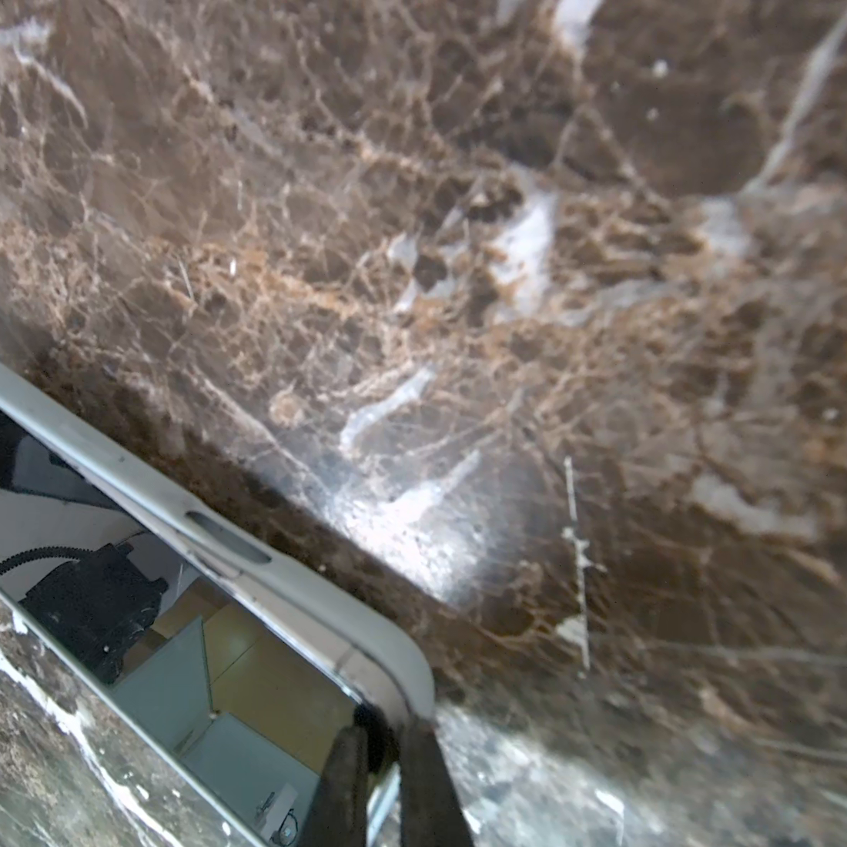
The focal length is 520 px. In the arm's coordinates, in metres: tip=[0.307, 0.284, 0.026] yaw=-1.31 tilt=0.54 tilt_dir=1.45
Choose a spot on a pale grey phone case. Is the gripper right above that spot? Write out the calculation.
Pale grey phone case: pixel (126, 477)
Where the gripper would land: (416, 695)
Error right in the image ≈ -0.063 m
Error up in the image ≈ 0.040 m
Image right, in the arm's axes = (cos(yaw), sin(yaw)) = (cos(-1.31), sin(-1.31)) = (0.258, -0.966)
Image up, in the arm's axes = (-sin(yaw), cos(yaw)) = (0.966, 0.258)
Move = error right × image right + error up × image up = -0.063 × (0.258, -0.966) + 0.040 × (0.966, 0.258) = (0.022, 0.071) m
Goal = tip + move = (0.307, 0.284) + (0.022, 0.071) = (0.329, 0.355) m
Distance to move = √(0.022² + 0.071²) = 0.074 m
Lined up (within 0.02 m)? 0.074 ≥ 0.02, so no
